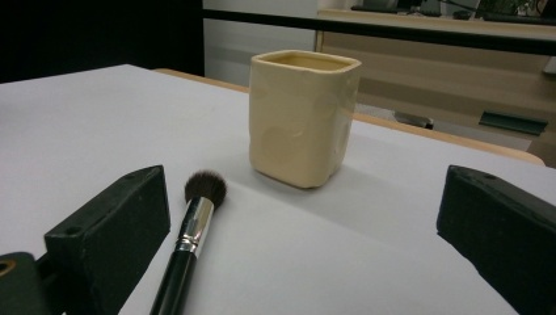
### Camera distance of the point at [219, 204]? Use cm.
23 cm.

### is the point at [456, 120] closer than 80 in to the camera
Yes.

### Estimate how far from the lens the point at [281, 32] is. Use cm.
154 cm.

